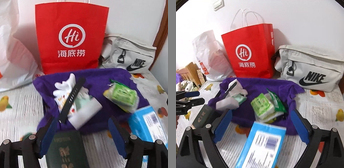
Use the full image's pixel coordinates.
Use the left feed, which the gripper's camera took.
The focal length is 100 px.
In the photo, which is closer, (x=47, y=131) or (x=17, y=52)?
(x=47, y=131)

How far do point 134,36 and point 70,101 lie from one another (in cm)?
53.0

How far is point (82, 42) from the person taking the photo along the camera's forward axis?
306 mm

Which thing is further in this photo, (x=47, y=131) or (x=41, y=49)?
(x=41, y=49)

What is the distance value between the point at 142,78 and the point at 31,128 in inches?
21.48

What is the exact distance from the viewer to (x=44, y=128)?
0.080 metres

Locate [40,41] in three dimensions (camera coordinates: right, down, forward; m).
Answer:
(-0.139, -0.142, 0.269)

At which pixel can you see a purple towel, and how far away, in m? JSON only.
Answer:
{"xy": [97, 79], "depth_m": 0.376}

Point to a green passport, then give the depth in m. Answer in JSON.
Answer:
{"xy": [67, 156], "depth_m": 0.133}

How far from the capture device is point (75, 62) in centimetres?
35.7

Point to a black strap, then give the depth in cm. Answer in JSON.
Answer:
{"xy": [72, 99], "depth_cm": 23.3}

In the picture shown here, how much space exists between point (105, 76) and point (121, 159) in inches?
12.30

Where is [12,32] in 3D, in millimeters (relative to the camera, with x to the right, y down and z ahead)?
(-188, -146, 173)

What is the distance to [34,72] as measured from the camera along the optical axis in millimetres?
321

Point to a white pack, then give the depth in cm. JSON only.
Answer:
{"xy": [84, 111], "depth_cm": 20.4}

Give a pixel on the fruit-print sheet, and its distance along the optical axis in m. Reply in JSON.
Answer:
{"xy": [14, 110], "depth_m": 0.237}

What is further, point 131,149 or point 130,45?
point 130,45

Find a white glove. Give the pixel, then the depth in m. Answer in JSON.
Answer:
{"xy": [65, 85], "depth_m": 0.255}

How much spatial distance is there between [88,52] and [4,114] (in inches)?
14.39

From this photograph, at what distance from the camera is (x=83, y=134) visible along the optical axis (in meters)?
0.224

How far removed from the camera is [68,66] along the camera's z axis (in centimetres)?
36.2

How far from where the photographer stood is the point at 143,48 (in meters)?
0.386

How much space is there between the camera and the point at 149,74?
20.12 inches
